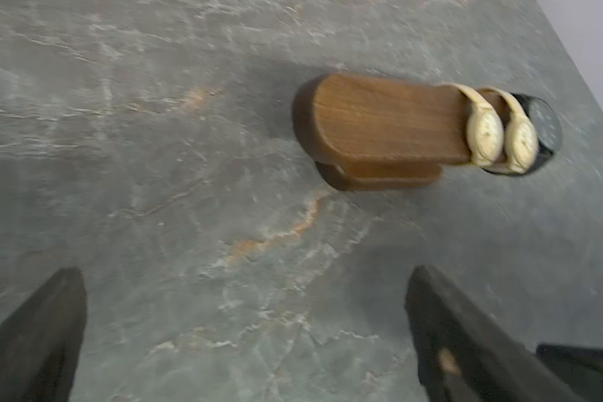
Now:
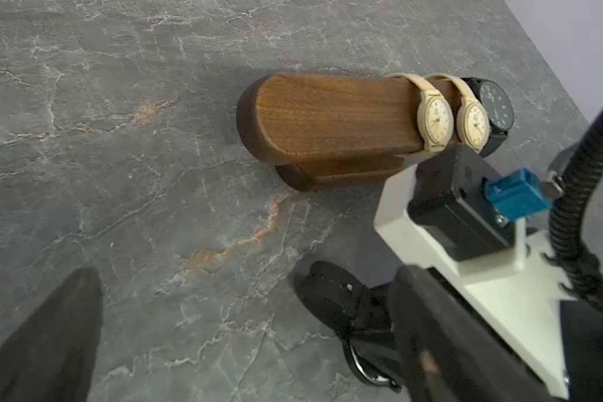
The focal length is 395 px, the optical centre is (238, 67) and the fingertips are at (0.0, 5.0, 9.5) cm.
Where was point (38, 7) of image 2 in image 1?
out of view
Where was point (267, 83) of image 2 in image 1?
[325, 82]
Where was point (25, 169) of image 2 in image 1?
[83, 143]
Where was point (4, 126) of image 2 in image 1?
[64, 100]
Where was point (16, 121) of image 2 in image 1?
[76, 96]
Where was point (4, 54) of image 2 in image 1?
[66, 29]
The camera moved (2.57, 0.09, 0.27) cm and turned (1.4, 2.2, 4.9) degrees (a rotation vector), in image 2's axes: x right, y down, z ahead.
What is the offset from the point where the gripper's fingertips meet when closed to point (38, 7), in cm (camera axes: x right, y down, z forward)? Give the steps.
Same point in image 1: out of view, so can't triangulate
Depth by eye ≈ 28.9 cm
Right of the camera ≈ -14.7 cm
Down from the camera ≈ -4.1 cm
From the fingertips = (right, down, depth) − fingertips = (-14.7, -4.1, 28.9) − (0.0, 5.0, 9.5) = (-14.7, -9.1, 19.4) cm
Is that point where the fingertips would close? no
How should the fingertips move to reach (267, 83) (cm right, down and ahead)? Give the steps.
Same point in image 1: (325, 82)
Lens distortion: small
With the camera's turn undone = (325, 82) rotated by (-1.4, -2.2, -4.9) degrees = (311, 85)
Disparity in x = 311 − 267 = 44 px
Pixels from centre = 311 − 238 = 73 px
Depth = (focal length × move right − pixels from centre × move ahead) / disparity = (395 × 2.57 − 73 × 0.27) / 44 = (1015.15 − 19.71) / 44 = 995.44 / 44 = 22.6 cm
Right of the camera = (x − centre x) × depth / focal length = (267 − 238) × 22.6 / 395 = 1.7 cm
Down from the camera = (y − centre y) × depth / focal length = (83 − 67) × 22.6 / 395 = 0.9 cm
From the fingertips = (right, down, depth) − fingertips = (1.7, 0.9, 22.6) − (0.0, 5.0, 9.5) = (1.7, -4.1, 13.1) cm
Is that point where the fingertips would close? no
